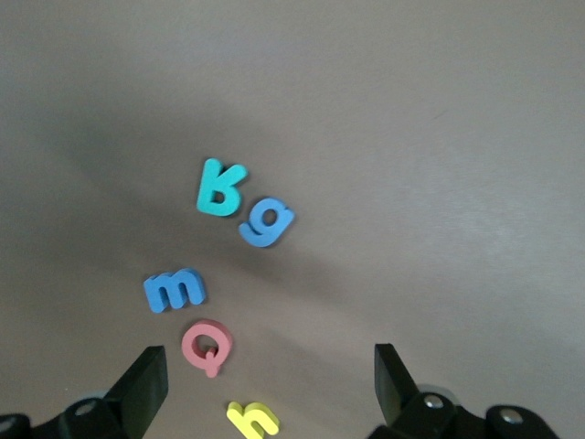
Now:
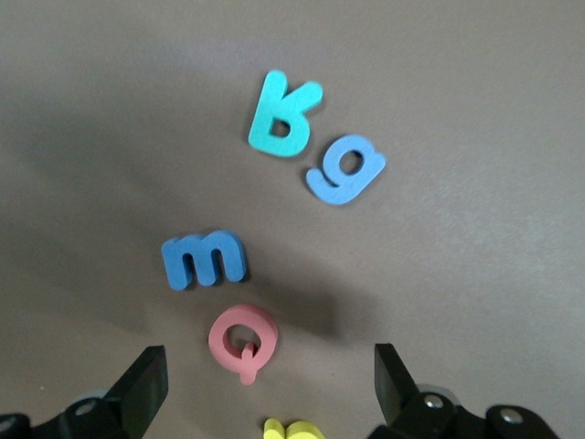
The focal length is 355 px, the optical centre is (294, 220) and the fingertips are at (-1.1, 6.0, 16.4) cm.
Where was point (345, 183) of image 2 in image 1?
[266, 232]
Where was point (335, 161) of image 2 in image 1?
[258, 217]
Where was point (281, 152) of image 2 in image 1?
[220, 213]
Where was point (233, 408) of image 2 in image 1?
[204, 395]
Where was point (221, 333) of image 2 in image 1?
[190, 341]
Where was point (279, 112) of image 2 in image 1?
[216, 186]
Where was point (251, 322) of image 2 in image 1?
[211, 333]
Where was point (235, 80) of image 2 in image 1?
[185, 165]
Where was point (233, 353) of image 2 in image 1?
[200, 355]
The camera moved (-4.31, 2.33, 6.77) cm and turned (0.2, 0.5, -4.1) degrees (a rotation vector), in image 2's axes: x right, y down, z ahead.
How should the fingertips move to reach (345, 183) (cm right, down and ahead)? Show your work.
Same point in image 1: (266, 232)
Lens distortion: small
Corrected for the turn = (266, 232) rotated by (-0.2, -0.5, 4.1) degrees = (262, 231)
Parallax in x = 262 - 345 = -83 px
Pixels from centre = 262 - 294 = -32 px
Depth = (focal length · move right - pixels from centre · move ahead) / parallax = (355 · (-4.31) - (-32) · 6.77) / (-83) = (-1530.05 - (-216.64)) / (-83) = -1313.41 / (-83) = 15.8 cm
Right of the camera = (x - centre x) · depth / focal length = (345 - 294) · 15.8 / 355 = 2.3 cm
Down from the camera = (y - centre y) · depth / focal length = (183 - 220) · 15.8 / 355 = -1.6 cm
From the fingertips = (right, down, depth) - fingertips = (2.3, -1.6, 15.8) - (-1.1, 6.0, 16.4) = (3.4, -7.6, -0.6) cm
Between the fingers? no
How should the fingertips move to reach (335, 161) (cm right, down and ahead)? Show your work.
Same point in image 1: (258, 217)
Lens distortion: small
Corrected for the turn = (258, 217) rotated by (-0.2, -0.5, 4.1) degrees = (255, 216)
Parallax in x = 255 - 335 = -80 px
Pixels from centre = 255 - 294 = -39 px
Depth = (focal length · move right - pixels from centre · move ahead) / parallax = (355 · (-4.31) - (-39) · 6.77) / (-80) = (-1530.05 - (-264.03)) / (-80) = -1266.02 / (-80) = 15.8 cm
Right of the camera = (x - centre x) · depth / focal length = (335 - 294) · 15.8 / 355 = 1.8 cm
Down from the camera = (y - centre y) · depth / focal length = (161 - 220) · 15.8 / 355 = -2.6 cm
From the fingertips = (right, down, depth) - fingertips = (1.8, -2.6, 15.8) - (-1.1, 6.0, 16.4) = (2.9, -8.6, -0.6) cm
Between the fingers? no
